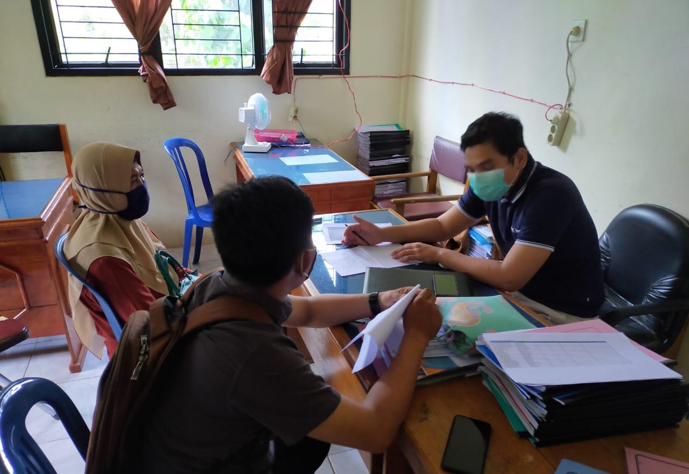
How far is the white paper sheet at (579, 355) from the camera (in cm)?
85.2
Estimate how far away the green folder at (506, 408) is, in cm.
84.1
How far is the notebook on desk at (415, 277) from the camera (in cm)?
128.4
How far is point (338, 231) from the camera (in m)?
1.654
